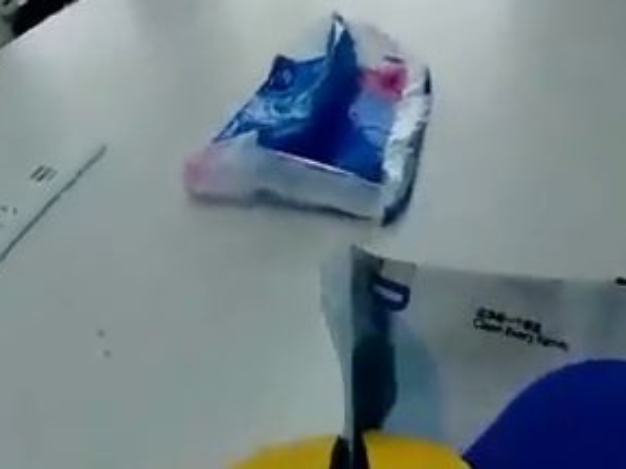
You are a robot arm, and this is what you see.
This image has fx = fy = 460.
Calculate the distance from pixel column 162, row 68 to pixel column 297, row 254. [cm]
Looks like 26.1 centimeters.
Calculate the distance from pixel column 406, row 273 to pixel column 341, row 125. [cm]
Looks like 11.1 centimeters.
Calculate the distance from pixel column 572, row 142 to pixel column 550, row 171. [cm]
Looks like 3.2 centimeters.
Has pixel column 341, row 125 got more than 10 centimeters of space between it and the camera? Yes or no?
Yes.
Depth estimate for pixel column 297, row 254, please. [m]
Somewhere near 0.188 meters.
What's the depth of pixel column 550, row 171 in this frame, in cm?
I'd say 20.1 centimeters.
